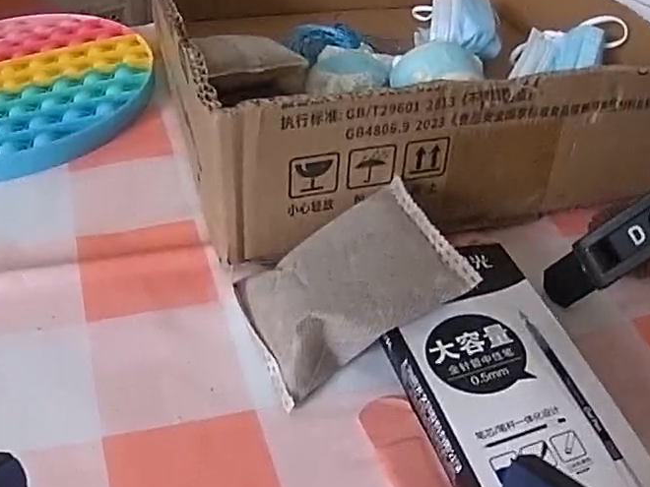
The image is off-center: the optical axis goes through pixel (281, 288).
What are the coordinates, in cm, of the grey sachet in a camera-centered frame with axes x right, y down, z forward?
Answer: (2.7, 0.4, 26.1)
